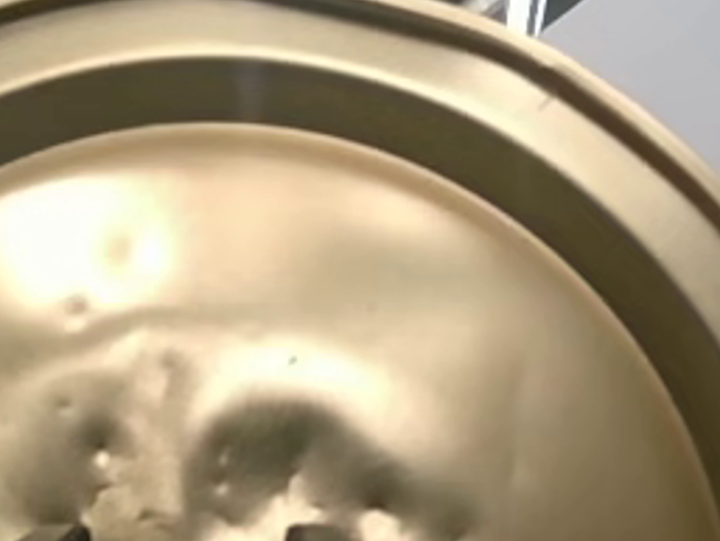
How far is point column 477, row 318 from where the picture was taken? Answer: 146 mm.
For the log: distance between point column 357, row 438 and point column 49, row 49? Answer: 66 mm.
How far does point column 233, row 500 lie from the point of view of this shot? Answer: 140 mm.
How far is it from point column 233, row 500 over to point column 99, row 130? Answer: 54 mm.
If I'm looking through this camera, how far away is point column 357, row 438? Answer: 141 mm.
